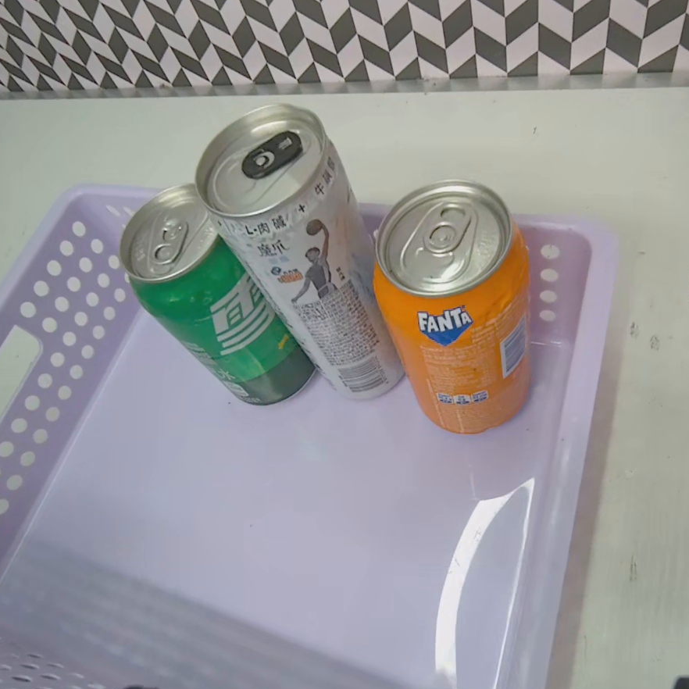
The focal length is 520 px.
The maximum extent of the silver-white can seen at (x=273, y=183) is roughly fifteen centimetres.
Side to side, the width of the silver-white can seen at (x=273, y=183) is about five centimetres.
The silver-white can seen at (x=273, y=183) and the green can seen at (x=195, y=287) are seven centimetres apart.
The range from the camera to the silver-white can seen at (x=273, y=183) is twenty centimetres.
